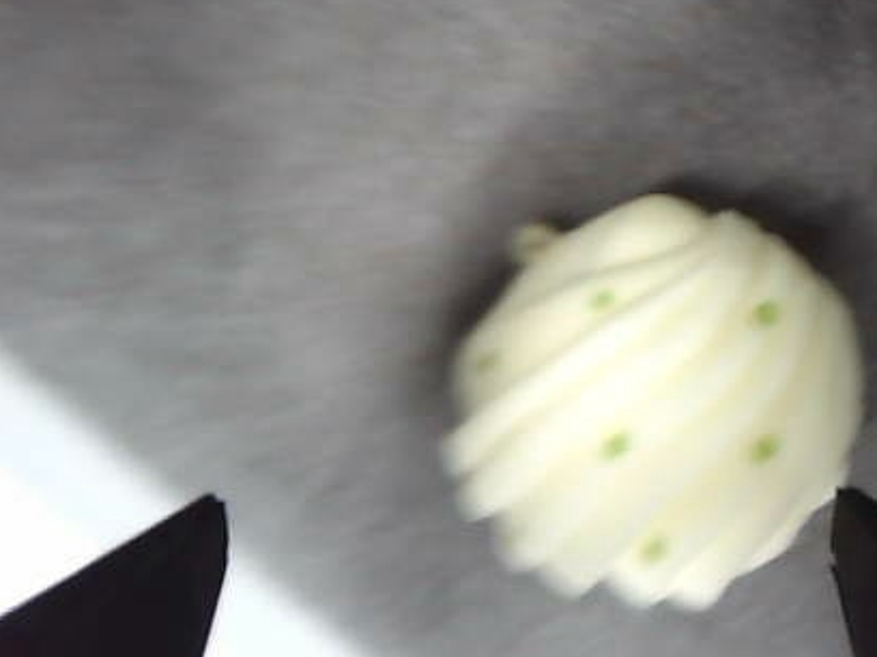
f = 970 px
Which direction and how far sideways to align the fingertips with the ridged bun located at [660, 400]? right by 1.6 cm
